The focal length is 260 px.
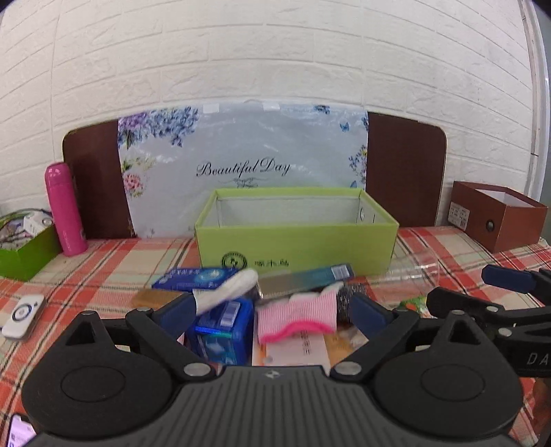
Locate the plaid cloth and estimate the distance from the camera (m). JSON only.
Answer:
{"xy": [114, 261], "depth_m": 0.396}

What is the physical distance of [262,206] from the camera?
471 millimetres

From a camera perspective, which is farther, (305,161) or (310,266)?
(305,161)

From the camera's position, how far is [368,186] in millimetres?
486

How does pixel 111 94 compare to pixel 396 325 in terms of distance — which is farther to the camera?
pixel 111 94

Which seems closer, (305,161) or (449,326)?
(449,326)

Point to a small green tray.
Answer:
(24, 250)

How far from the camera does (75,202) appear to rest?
41.1 cm

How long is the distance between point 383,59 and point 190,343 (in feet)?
1.897

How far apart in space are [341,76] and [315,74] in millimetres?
52

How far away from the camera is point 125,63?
0.362 m

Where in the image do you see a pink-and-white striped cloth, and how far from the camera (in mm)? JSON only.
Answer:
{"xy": [298, 316], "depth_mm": 206}

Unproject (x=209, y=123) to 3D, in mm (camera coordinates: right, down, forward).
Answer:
(-110, -194, 413)

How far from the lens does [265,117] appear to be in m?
0.418

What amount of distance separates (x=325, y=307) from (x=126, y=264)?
0.344 meters

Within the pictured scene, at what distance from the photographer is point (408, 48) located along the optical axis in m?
0.381

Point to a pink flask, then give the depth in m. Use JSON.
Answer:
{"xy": [65, 209], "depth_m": 0.390}

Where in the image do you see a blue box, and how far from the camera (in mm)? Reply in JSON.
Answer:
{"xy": [224, 330], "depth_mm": 212}

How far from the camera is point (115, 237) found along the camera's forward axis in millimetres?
489

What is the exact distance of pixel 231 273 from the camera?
0.310 meters

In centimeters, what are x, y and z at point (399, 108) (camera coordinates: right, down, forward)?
(26.8, -26.0, 44.1)

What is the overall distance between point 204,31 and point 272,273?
44.9 cm

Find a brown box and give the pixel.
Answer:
(499, 219)
